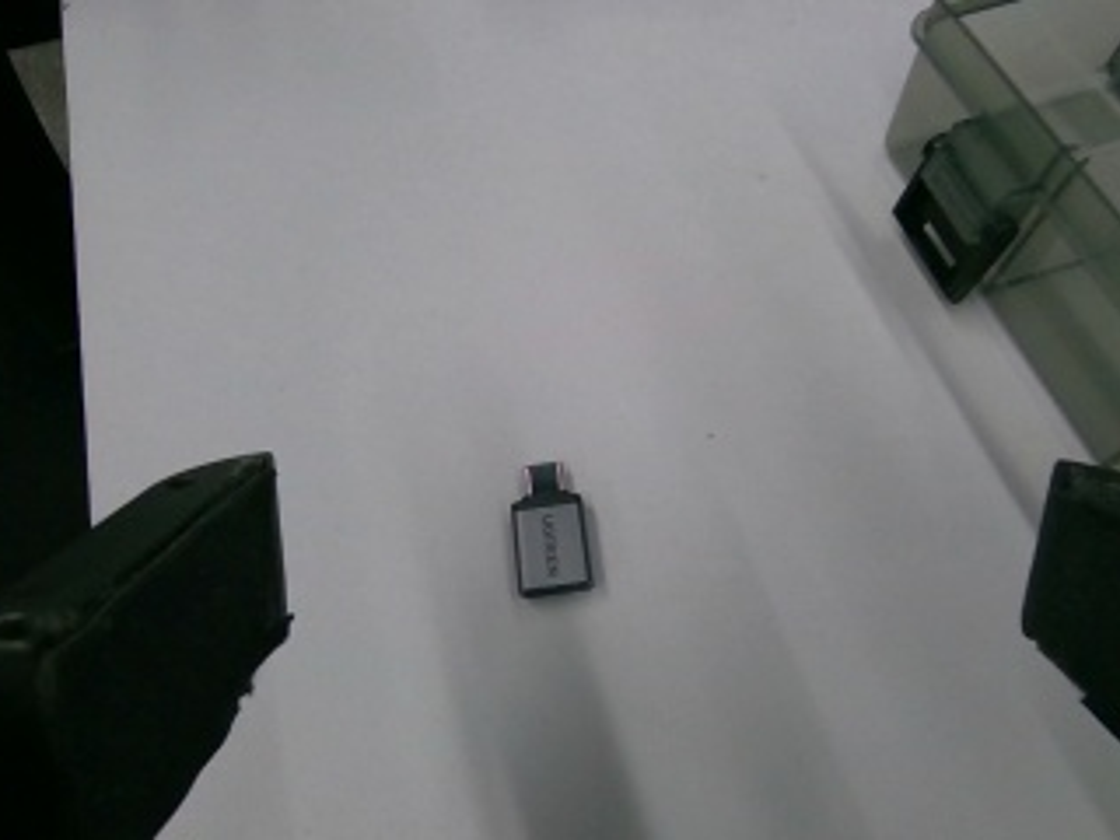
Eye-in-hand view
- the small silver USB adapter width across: 1.4 centimeters
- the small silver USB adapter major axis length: 2.7 centimeters
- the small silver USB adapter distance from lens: 14.8 centimeters
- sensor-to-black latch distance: 15.5 centimeters
